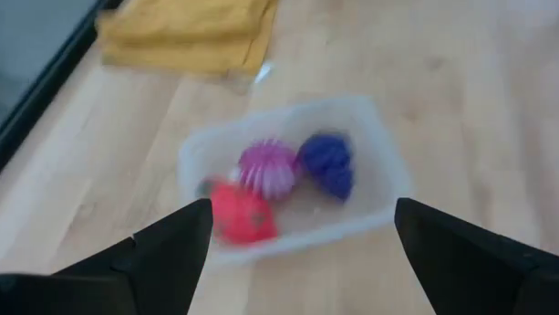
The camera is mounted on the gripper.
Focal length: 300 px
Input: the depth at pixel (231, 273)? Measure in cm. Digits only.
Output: 25.3
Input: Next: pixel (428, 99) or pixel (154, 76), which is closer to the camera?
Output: pixel (428, 99)
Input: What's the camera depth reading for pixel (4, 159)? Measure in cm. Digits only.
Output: 32.8
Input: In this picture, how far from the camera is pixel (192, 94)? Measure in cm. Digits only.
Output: 36.1
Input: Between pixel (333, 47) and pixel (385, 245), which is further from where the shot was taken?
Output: pixel (333, 47)
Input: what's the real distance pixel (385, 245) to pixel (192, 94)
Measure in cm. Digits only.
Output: 27.2
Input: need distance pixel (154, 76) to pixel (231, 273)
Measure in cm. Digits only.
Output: 27.0
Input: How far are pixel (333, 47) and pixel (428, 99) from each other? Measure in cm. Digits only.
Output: 13.5
